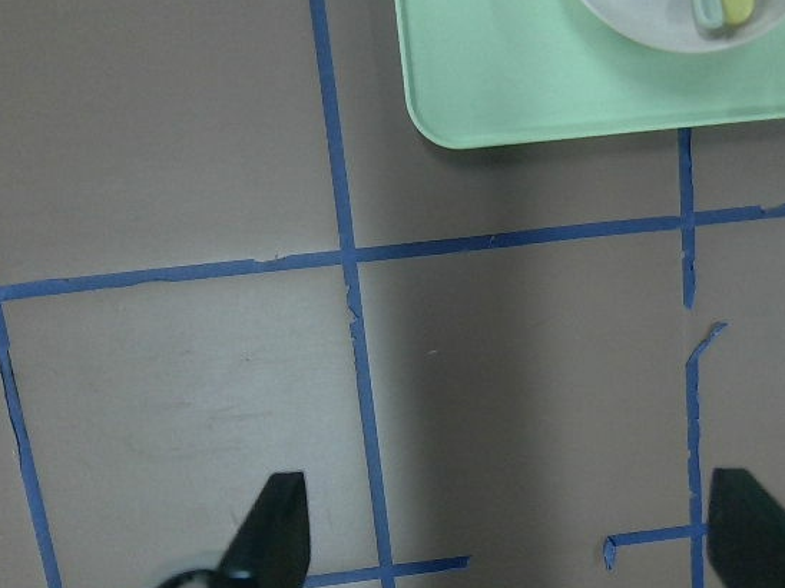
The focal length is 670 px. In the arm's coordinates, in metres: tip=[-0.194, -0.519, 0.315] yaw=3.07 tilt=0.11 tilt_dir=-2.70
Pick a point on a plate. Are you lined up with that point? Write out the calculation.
Plate: pixel (652, 13)
Where the gripper would land: (441, 314)
Offset right in the image ~ 0.141 m
Offset up in the image ~ 0.198 m
Image right, in the arm's axes = (cos(yaw), sin(yaw)) = (cos(3.07), sin(3.07)) = (-0.997, 0.072)
Image up, in the arm's axes = (-sin(yaw), cos(yaw)) = (-0.072, -0.997)
Move = offset right * image right + offset up * image up = 0.141 * (-0.997, 0.072) + 0.198 * (-0.072, -0.997) = (-0.155, -0.187) m
Target = tip + move = (-0.194, -0.519) + (-0.155, -0.187) = (-0.349, -0.706) m
Distance to move = sqrt((-0.155)**2 + (-0.187)**2) = 0.243 m
Lined up (within 0.02 m)? 0.243 >= 0.02, so no
